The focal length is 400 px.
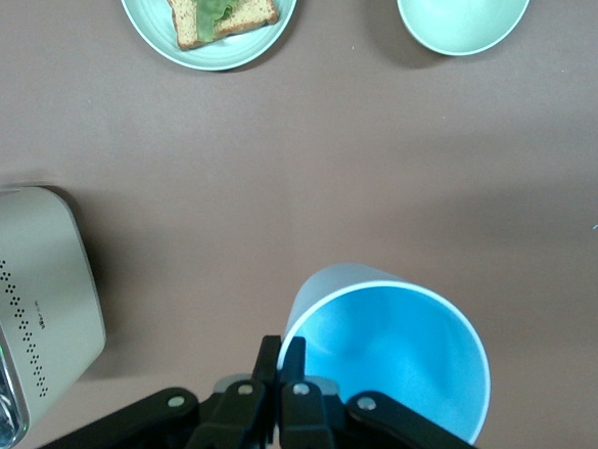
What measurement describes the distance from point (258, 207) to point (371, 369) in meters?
0.328

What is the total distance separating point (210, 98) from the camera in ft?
1.567

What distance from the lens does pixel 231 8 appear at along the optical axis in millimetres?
424

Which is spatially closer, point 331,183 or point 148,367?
point 331,183

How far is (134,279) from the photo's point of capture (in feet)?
1.786

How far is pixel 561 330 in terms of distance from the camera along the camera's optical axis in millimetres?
537

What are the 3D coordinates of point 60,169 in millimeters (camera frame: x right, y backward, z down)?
(-304, -509, -71)

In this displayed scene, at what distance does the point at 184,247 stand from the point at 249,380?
1.408 ft

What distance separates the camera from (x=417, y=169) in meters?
0.488

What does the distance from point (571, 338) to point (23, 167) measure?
2.525ft

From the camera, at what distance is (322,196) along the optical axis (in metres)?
0.503

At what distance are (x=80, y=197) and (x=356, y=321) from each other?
1.439ft

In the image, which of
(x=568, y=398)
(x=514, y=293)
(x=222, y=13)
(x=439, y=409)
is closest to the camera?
(x=439, y=409)

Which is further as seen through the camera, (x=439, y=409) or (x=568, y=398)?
(x=568, y=398)

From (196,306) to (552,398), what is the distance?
530 mm

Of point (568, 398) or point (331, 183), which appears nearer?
point (331, 183)

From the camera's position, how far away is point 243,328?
55.7 cm

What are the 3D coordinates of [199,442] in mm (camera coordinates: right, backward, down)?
(-22, -89, 49)

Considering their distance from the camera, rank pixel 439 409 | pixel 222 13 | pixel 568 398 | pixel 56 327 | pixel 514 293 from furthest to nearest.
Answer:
1. pixel 568 398
2. pixel 514 293
3. pixel 56 327
4. pixel 222 13
5. pixel 439 409

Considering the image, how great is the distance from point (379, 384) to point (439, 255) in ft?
1.143

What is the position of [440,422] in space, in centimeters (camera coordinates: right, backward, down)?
(5.7, -15.7, 8.0)

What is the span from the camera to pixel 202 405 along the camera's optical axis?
0.117 metres

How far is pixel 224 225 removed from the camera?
0.519m
